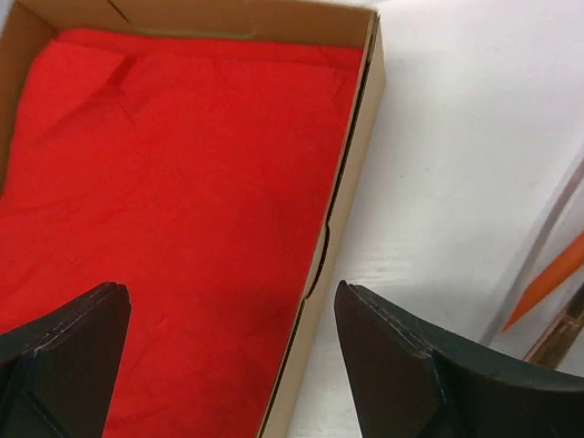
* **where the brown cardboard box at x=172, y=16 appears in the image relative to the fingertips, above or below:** above
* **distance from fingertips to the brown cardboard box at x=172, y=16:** 15.7 cm
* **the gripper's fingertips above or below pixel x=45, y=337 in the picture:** above
